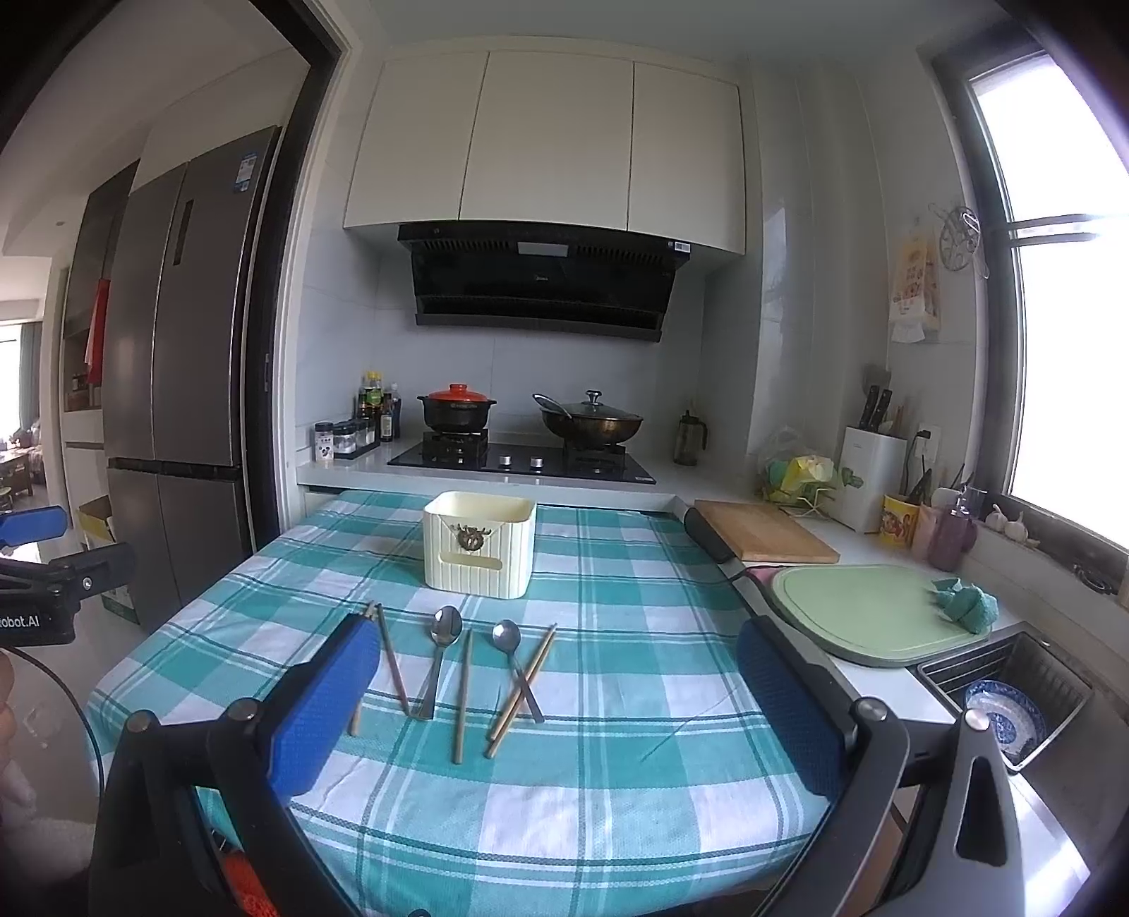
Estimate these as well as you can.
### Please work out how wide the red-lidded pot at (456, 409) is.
205 mm

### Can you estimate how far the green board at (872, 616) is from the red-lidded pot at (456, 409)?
1163 mm

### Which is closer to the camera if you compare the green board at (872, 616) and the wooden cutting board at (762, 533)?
the green board

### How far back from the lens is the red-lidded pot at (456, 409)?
1264 mm

